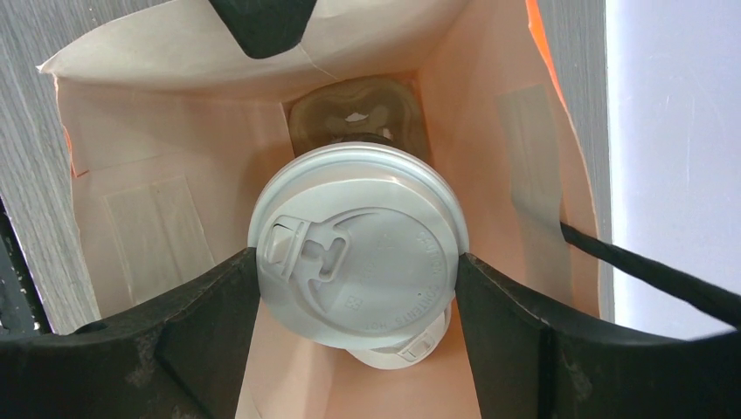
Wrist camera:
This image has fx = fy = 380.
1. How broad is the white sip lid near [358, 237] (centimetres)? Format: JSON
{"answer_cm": 7.8}
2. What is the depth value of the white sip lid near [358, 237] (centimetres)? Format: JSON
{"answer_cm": 13.7}
